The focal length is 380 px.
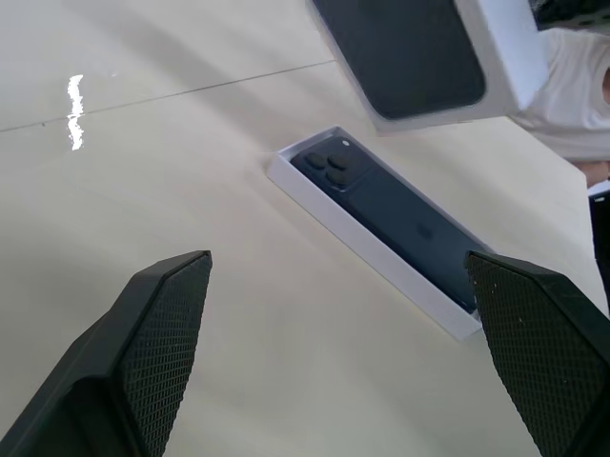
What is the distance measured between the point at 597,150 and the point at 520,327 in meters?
1.088

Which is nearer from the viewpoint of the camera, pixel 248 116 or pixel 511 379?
pixel 511 379

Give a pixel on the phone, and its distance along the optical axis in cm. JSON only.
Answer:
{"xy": [401, 206], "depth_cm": 26.5}

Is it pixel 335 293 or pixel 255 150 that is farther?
pixel 255 150

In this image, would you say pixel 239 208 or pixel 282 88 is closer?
pixel 239 208

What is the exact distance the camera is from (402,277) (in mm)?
238

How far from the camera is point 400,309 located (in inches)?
9.32

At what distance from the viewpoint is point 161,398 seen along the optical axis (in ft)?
0.227

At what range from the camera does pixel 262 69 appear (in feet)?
1.177

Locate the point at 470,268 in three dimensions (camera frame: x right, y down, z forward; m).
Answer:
(0.045, 0.010, 0.102)

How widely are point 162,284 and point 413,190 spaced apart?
24.3 centimetres

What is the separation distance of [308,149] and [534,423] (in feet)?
0.720

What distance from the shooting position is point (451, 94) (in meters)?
0.117

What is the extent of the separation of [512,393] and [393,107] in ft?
0.305

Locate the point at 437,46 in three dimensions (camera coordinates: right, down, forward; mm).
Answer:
(40, -56, 112)

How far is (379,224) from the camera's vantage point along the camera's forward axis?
0.797 ft

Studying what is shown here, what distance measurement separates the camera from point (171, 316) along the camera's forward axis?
0.074 meters

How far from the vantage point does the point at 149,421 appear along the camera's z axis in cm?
6.5
